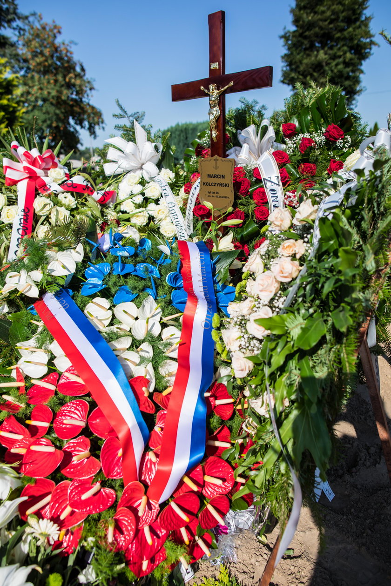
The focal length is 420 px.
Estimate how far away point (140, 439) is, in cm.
122.4
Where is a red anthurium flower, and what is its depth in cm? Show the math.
Pixel: (139, 504)
Opposite edges: (126, 485), (152, 522)
Size in the image = √((152 - 126)² + (522 - 485)²) = 45 px
Real size ≈ 12.5 cm
Distance = focal length · real size / size in the image = 420 · 12.5 / 45 = 116.7 cm
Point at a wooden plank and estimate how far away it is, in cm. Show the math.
Pixel: (221, 81)
Opposite edges: (171, 93), (272, 74)
Size in the image = √((272 - 171)² + (93 - 74)²) = 103 px
Real size ≈ 40.0 cm
Distance = focal length · real size / size in the image = 420 · 40.0 / 103 = 163.1 cm
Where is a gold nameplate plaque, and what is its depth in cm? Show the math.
Pixel: (217, 182)
Opposite edges: (215, 156), (219, 211)
Size in the image = √((219 - 215)² + (211 - 156)²) = 55 px
Real size ≈ 21.8 cm
Distance = focal length · real size / size in the image = 420 · 21.8 / 55 = 166.5 cm
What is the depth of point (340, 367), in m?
1.034
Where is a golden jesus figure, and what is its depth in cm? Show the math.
Pixel: (214, 105)
Opposite edges: (214, 141), (215, 84)
Size in the image = √((215 - 214)² + (141 - 84)²) = 57 px
Real size ≈ 23.4 cm
Distance = focal length · real size / size in the image = 420 · 23.4 / 57 = 172.4 cm
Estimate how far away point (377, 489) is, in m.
1.893
